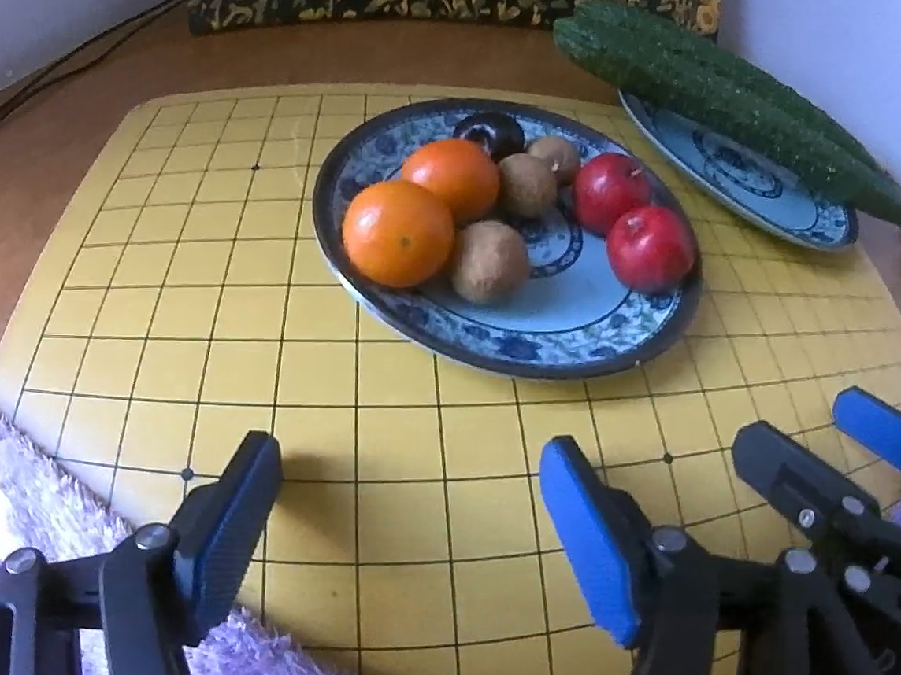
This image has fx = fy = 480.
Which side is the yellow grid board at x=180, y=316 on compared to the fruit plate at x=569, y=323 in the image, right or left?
left
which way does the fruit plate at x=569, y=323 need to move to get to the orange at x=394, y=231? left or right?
left
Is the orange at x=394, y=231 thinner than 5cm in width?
yep
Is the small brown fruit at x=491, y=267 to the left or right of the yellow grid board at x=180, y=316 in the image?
right
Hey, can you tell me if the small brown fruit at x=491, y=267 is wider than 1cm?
yep
